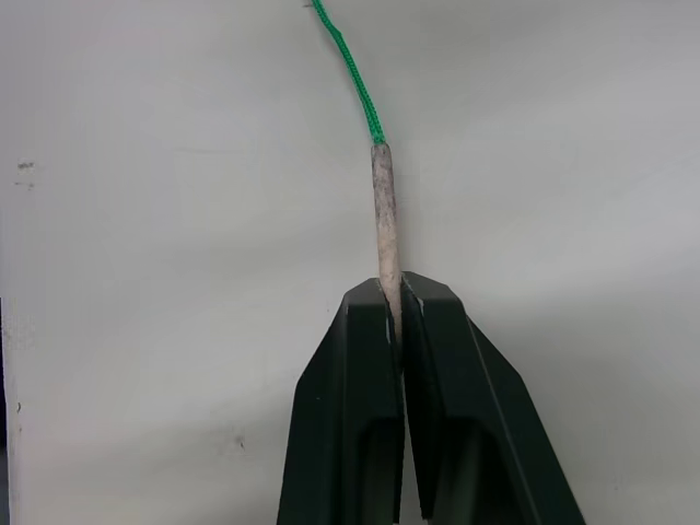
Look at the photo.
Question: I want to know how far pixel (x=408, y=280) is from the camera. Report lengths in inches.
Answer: 3.3 in

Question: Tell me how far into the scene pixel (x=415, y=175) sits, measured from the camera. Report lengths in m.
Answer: 0.107 m

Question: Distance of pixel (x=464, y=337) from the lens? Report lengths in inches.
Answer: 2.7 in

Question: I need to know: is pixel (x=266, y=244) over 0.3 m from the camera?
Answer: no

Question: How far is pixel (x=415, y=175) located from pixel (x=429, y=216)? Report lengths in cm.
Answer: 1.1 cm

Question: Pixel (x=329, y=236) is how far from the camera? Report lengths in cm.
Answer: 10.8 cm

